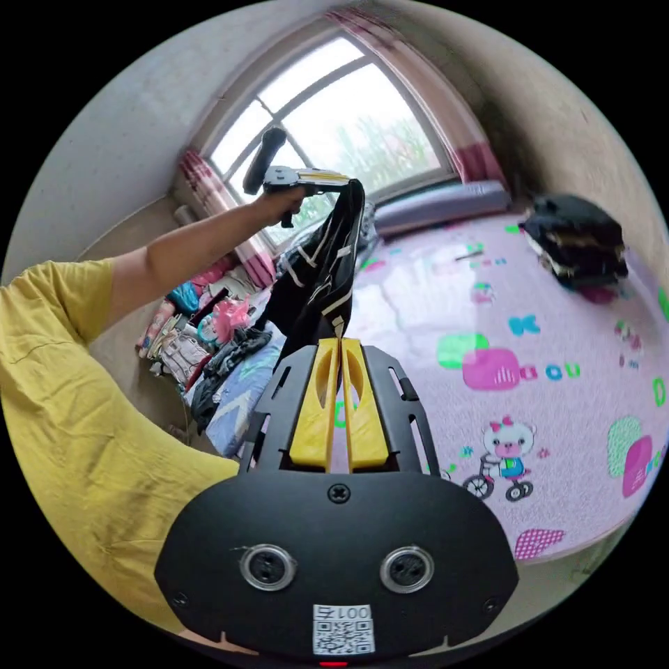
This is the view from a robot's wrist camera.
Euclidean distance point column 315, row 412 to point column 208, row 208 (inches): 119.0
point column 436, row 274-point column 295, row 385 closer to camera: point column 295, row 385
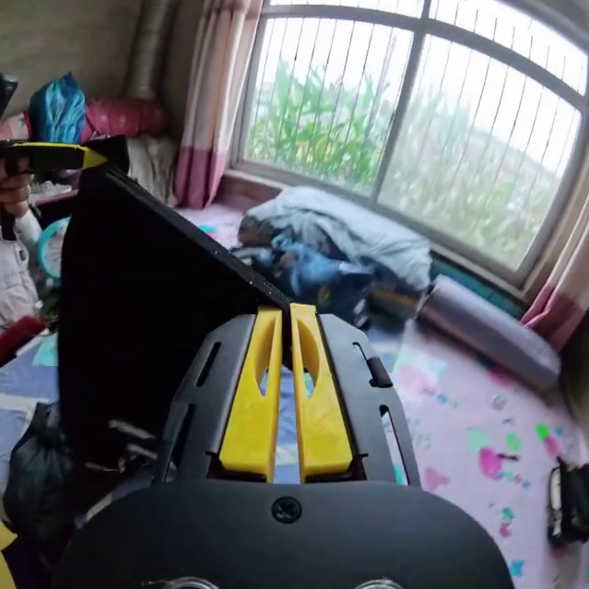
Euclidean distance point column 216, row 155 to point column 480, row 210 (inches): 69.4
point column 229, row 511-point column 323, row 405 closer to camera: point column 229, row 511
